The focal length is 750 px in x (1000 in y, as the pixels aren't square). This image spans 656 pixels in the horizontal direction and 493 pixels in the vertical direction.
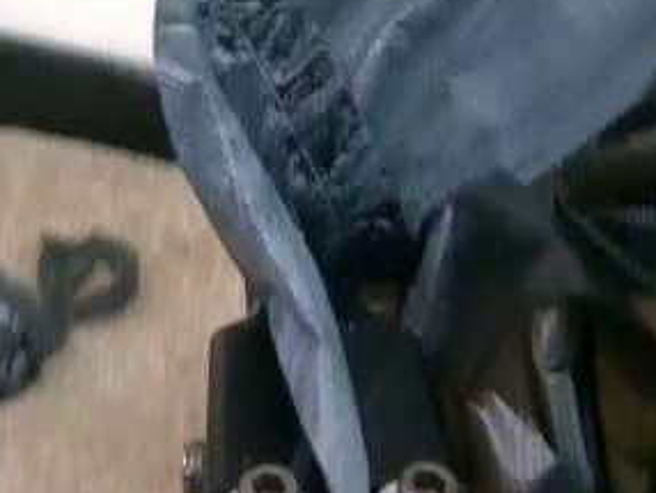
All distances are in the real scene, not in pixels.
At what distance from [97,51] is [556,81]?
406 millimetres

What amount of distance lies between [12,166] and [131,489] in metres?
0.216

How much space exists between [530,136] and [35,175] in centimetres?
40.5

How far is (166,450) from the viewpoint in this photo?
1.219ft

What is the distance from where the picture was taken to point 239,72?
0.136 meters

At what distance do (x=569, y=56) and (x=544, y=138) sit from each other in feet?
0.041

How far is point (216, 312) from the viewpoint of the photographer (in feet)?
1.466

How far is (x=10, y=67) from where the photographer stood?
1.610 ft

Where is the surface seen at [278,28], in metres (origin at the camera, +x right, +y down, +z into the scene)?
(-0.009, -0.030, 0.138)

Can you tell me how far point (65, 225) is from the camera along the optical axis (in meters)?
0.459

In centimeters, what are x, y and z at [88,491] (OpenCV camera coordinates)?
(-11.5, 8.9, 34.4)

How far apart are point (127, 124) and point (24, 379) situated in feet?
0.604

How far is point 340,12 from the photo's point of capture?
0.148m

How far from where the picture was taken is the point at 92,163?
504 mm

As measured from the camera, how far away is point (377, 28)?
14.9 centimetres

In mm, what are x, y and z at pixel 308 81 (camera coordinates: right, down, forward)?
(-4, -23, 139)

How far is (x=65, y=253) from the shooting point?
44.0cm

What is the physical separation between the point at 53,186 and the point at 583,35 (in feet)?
1.317
